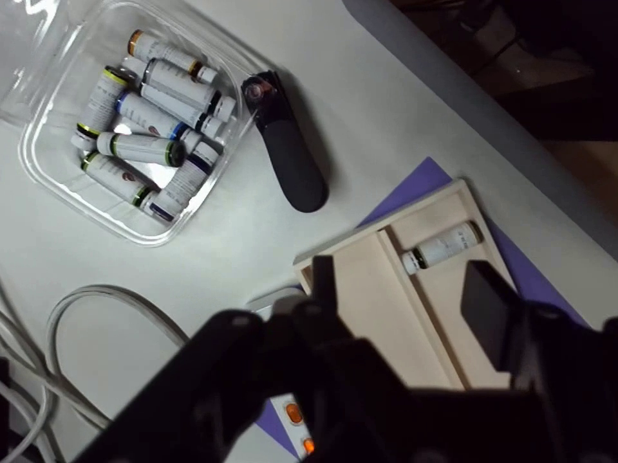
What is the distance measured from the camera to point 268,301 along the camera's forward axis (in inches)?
18.70

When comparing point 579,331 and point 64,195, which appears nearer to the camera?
point 579,331

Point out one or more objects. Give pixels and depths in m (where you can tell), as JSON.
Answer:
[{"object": "clear box", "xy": [115, 224]}, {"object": "stapler", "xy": [292, 154], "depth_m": 0.405}, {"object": "wooden tray", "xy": [402, 308], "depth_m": 0.487}]

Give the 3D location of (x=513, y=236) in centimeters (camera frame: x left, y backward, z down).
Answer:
(-20.5, -47.1, 0.5)

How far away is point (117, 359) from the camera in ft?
1.67

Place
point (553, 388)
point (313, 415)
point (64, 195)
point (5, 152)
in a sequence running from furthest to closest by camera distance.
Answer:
point (5, 152)
point (64, 195)
point (313, 415)
point (553, 388)

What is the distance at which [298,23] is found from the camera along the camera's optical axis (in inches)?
17.12

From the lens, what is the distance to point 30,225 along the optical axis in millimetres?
477

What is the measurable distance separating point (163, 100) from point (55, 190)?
124 mm

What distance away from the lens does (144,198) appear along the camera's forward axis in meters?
0.45

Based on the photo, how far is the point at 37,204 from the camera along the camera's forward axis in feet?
1.55

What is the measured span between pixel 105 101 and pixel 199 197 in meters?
0.12

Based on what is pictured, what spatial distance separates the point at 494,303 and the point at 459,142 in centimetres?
34.4

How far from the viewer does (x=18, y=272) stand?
48.8cm

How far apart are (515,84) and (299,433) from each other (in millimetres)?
1002

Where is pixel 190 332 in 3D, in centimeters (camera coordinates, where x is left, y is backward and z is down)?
(12.4, -50.0, 10.6)

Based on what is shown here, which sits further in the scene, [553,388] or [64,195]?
[64,195]

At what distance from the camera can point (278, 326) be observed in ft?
0.41
